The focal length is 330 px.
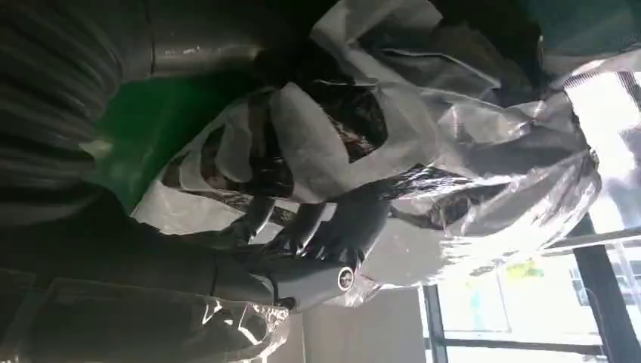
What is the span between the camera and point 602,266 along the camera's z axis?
2262 mm

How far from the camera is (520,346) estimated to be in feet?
8.695
